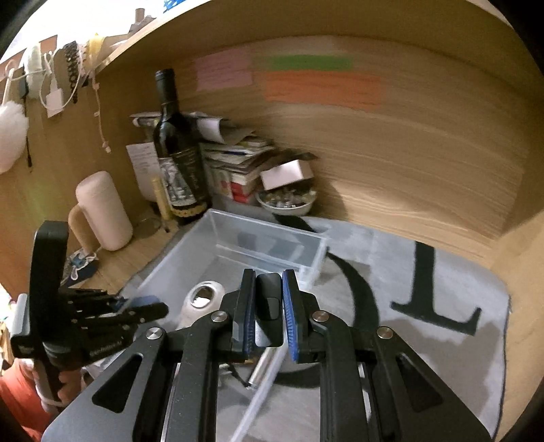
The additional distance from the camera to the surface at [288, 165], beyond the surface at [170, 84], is 10.5 cm.
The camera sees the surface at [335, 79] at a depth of 26.8 cm.
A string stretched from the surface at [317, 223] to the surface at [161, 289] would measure 26.1 cm.
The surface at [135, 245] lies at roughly 36.3 cm from the camera.
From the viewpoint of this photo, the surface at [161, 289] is 21.4 cm away.
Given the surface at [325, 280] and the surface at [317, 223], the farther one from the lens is the surface at [317, 223].
